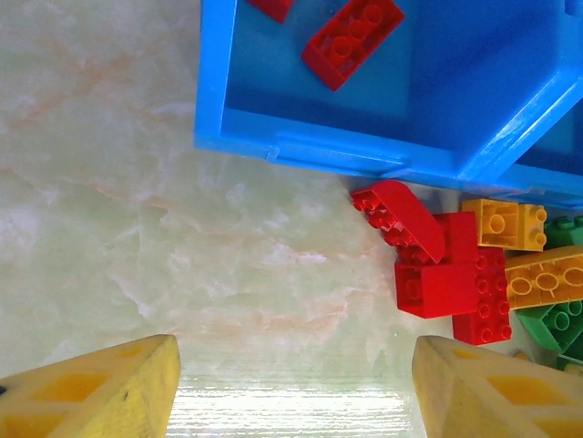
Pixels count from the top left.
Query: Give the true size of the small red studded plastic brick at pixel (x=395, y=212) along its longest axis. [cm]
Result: 6.2 centimeters
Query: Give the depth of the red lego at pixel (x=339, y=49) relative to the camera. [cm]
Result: 22.1 centimeters
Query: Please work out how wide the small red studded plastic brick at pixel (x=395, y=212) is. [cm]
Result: 3.3 centimeters
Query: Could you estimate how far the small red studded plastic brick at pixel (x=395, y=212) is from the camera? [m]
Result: 0.214 meters
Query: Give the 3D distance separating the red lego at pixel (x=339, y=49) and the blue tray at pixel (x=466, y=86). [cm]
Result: 7.8 centimeters
